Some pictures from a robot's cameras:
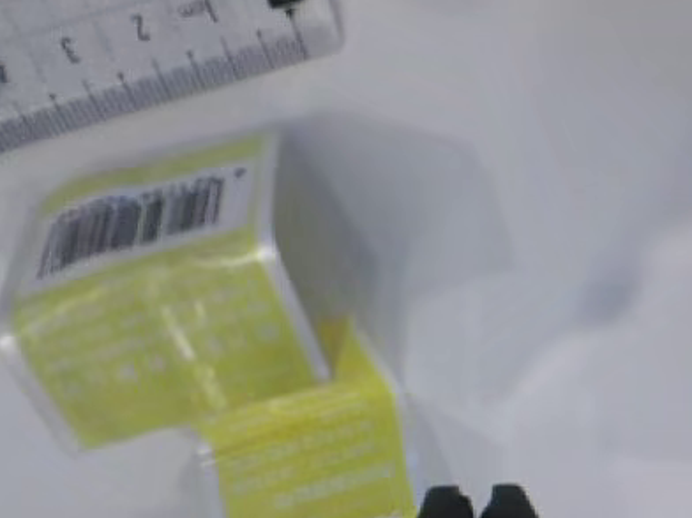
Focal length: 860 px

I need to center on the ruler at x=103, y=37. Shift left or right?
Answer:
From what I can see, left.
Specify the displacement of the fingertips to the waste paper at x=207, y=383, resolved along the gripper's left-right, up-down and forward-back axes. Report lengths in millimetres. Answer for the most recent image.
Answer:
It needs 33 millimetres left, 21 millimetres up and 0 millimetres back.
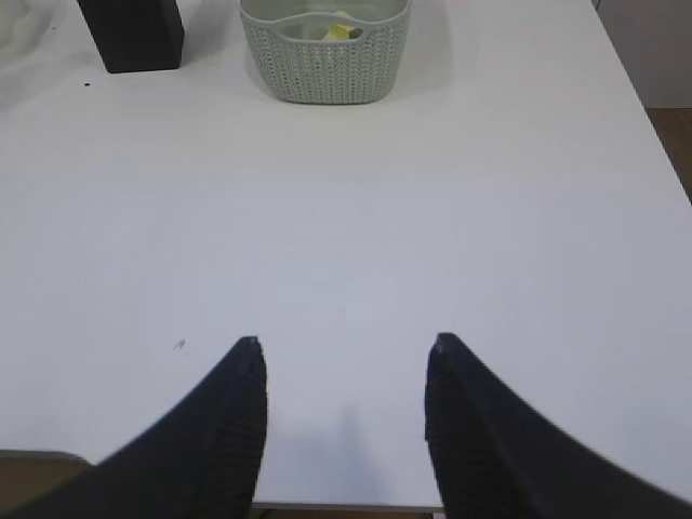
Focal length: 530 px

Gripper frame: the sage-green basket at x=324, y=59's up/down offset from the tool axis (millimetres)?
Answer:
23 millimetres up.
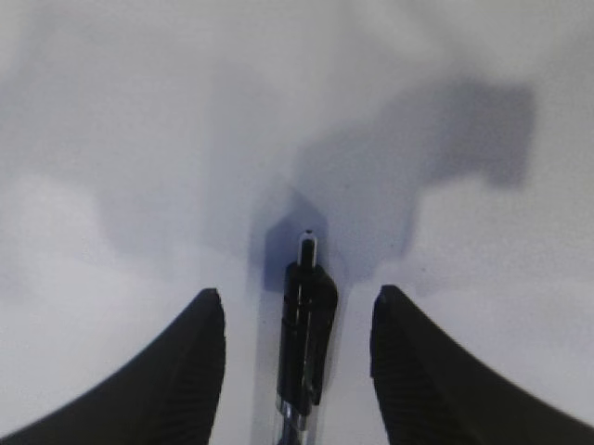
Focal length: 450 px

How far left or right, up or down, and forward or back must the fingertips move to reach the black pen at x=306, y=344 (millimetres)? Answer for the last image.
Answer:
Roughly 4 millimetres right, 18 millimetres down and 4 millimetres forward.
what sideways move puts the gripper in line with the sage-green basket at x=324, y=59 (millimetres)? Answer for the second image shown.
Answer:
9 millimetres left, roughly.
